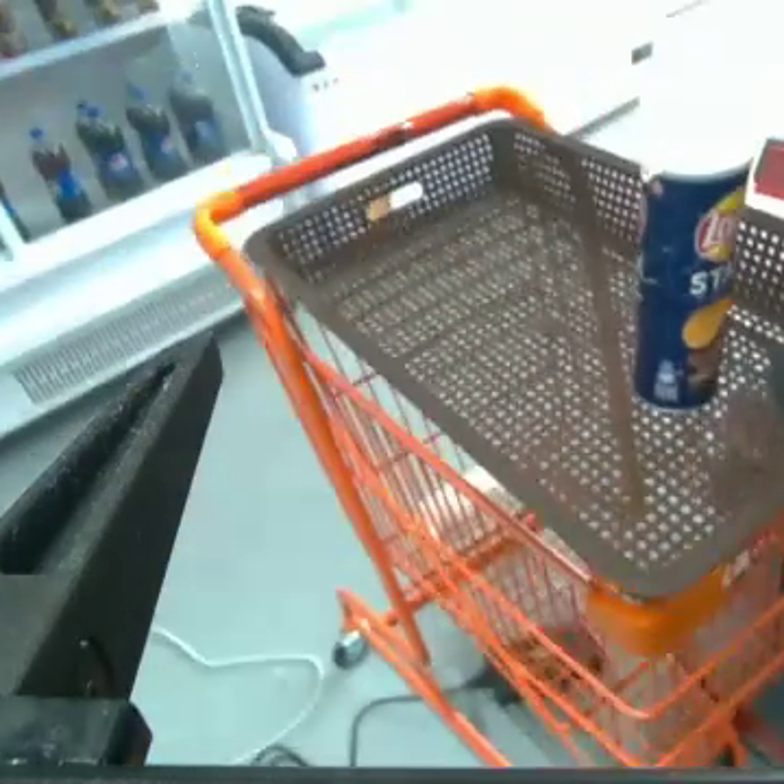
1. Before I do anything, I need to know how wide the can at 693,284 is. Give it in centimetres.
5.7 cm
